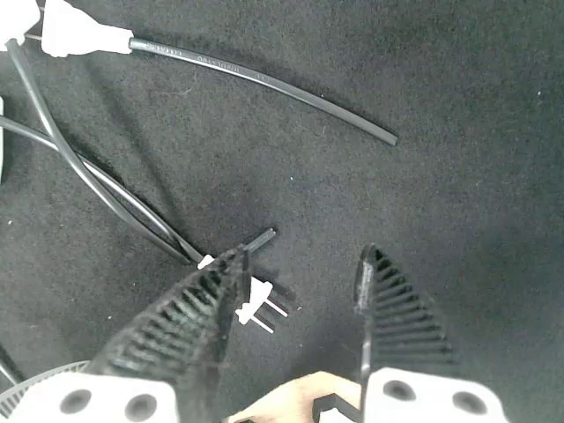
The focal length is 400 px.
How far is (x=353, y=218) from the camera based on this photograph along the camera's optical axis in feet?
0.653

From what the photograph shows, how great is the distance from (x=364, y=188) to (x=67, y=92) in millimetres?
151

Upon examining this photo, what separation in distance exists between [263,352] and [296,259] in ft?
0.190

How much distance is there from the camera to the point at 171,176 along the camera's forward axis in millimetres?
201

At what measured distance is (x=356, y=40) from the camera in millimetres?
179

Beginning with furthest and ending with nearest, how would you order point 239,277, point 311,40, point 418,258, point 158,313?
1. point 418,258
2. point 311,40
3. point 239,277
4. point 158,313

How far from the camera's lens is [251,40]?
0.182m

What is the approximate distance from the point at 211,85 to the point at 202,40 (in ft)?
0.064

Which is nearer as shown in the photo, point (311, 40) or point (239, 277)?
point (239, 277)

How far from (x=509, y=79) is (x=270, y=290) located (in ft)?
0.492

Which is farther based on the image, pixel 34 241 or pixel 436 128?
pixel 34 241

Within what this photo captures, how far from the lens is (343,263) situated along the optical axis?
205 millimetres

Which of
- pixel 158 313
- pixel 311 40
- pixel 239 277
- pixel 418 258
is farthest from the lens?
pixel 418 258

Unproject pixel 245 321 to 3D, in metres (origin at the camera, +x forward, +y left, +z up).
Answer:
(0.217, 0.017, -0.062)

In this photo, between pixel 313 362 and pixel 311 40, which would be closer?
pixel 311 40

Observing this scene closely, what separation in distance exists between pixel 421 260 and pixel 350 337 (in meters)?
0.056

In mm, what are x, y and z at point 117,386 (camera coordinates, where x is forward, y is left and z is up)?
(75, 30, -34)

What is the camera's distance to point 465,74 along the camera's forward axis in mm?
179

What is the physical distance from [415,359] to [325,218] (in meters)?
0.119

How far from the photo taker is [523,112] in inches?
7.14

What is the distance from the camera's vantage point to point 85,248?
214mm

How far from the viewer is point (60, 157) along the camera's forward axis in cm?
20.2

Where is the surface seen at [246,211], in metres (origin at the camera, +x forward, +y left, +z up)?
(0.202, 0.015, -0.002)
